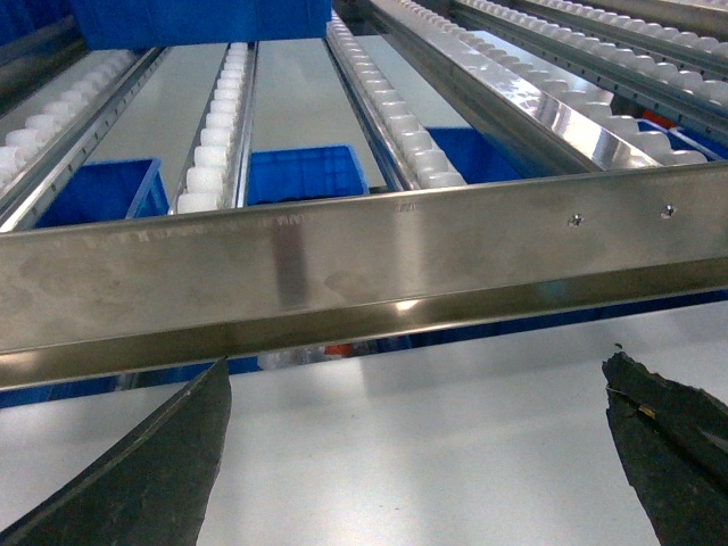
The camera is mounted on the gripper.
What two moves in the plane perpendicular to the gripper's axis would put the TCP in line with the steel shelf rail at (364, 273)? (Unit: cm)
left 1.3cm, down 4.5cm
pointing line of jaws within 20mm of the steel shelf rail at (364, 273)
no
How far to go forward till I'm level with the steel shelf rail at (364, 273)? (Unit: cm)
13.1cm
